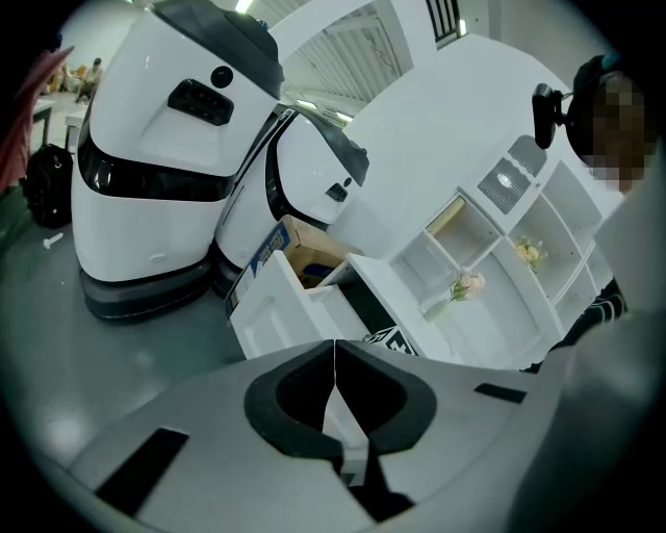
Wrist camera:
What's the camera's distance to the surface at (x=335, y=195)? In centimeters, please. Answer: 77.3 centimeters
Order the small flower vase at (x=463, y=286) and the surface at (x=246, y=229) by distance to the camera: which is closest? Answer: the small flower vase at (x=463, y=286)
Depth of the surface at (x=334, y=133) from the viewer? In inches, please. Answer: 21.9 inches
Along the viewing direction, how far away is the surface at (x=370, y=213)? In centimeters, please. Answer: 106.2 centimeters
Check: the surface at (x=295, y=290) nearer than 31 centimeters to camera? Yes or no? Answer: yes
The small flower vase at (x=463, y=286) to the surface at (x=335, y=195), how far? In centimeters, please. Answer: 72.9 centimeters
